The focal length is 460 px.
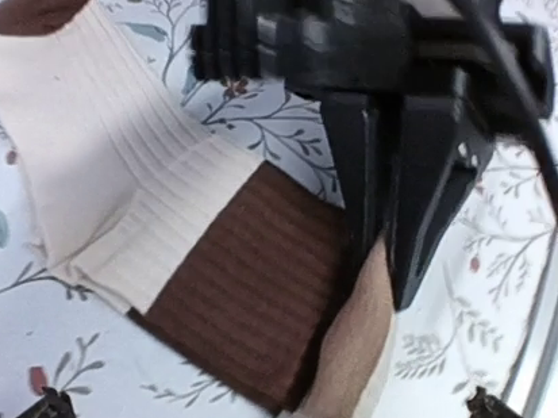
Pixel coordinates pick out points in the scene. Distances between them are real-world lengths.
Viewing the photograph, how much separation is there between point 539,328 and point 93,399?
194mm

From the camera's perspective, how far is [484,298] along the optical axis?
0.19 metres

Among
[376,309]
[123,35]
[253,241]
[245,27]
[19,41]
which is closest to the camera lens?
[245,27]

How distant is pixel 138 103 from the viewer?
8.10 inches

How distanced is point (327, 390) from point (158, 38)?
0.650ft

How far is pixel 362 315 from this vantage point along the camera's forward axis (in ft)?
0.51

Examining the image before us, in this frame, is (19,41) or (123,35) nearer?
(19,41)

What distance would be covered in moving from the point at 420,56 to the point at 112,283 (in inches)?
5.20

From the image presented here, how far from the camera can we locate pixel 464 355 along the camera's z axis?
0.18 metres

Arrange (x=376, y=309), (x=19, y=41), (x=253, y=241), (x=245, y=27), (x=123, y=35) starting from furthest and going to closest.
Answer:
1. (x=123, y=35)
2. (x=19, y=41)
3. (x=253, y=241)
4. (x=376, y=309)
5. (x=245, y=27)

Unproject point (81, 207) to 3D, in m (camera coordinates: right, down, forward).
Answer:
(-0.077, 0.000, 0.169)

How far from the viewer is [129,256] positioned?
161mm

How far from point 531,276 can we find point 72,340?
208 millimetres

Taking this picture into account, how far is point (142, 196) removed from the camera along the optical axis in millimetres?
177

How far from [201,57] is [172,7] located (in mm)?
192

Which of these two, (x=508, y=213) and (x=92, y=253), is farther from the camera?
(x=508, y=213)

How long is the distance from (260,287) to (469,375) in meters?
0.10

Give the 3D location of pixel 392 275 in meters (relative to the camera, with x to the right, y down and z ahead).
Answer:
(0.040, 0.024, 0.159)

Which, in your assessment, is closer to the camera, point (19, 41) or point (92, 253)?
point (92, 253)

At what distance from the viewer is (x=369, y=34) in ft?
0.31

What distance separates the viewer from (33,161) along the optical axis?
0.583 ft

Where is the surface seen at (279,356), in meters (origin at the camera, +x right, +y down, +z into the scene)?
(0.000, 0.052, 0.159)

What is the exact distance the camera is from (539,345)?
0.19 meters
